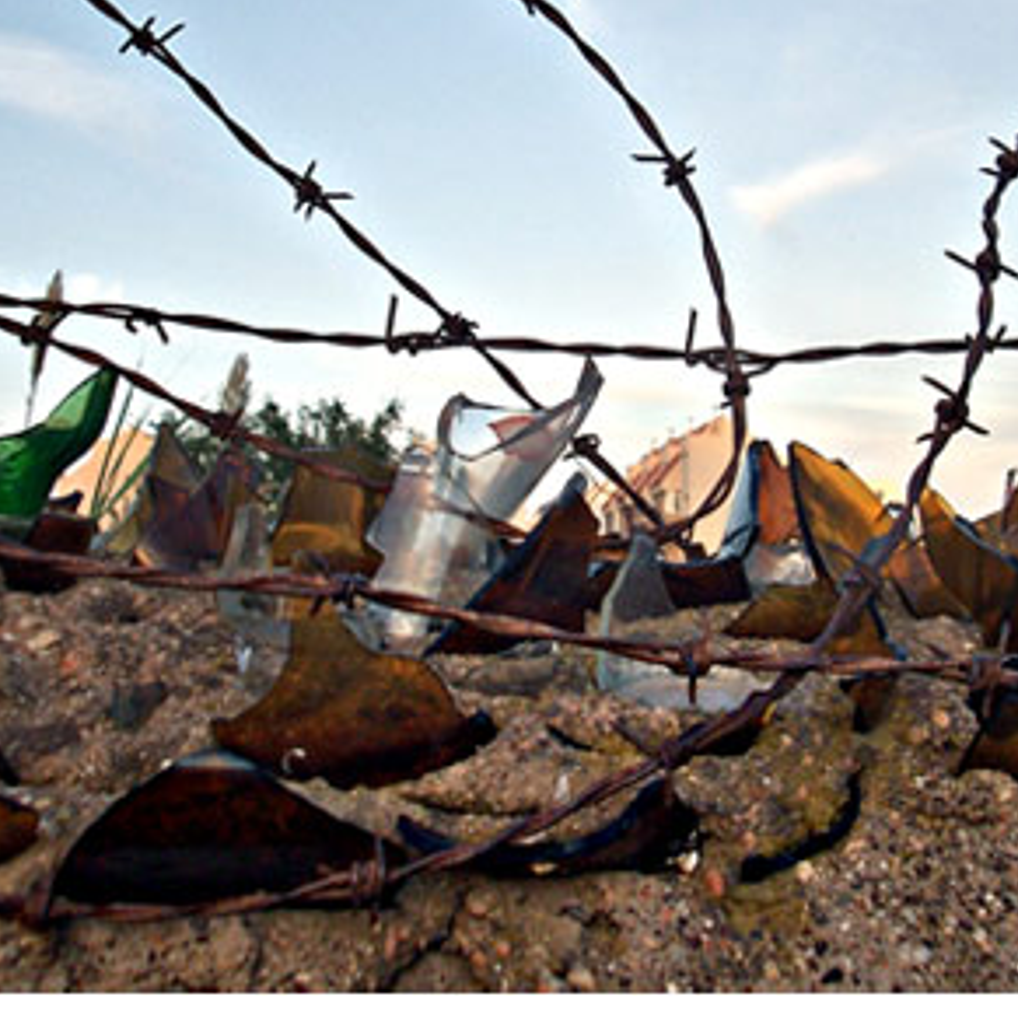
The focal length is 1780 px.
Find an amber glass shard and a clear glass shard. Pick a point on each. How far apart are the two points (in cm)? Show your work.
Amber glass shard: pixel (208, 841), depth ≈ 45.7 cm
Clear glass shard: pixel (463, 505), depth ≈ 64.6 cm
Offset across the image ≈ 8.1 cm
Depth offset = 64.6 − 45.7 = 18.9 cm
Total distance = √(offset across the image² + depth offset²) = √(8.1² + 18.9²) = 20.6 cm
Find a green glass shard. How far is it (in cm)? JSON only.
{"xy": [22, 453], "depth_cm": 74.6}
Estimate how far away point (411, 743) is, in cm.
51.7
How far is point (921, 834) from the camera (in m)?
0.512
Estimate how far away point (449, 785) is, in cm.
52.0
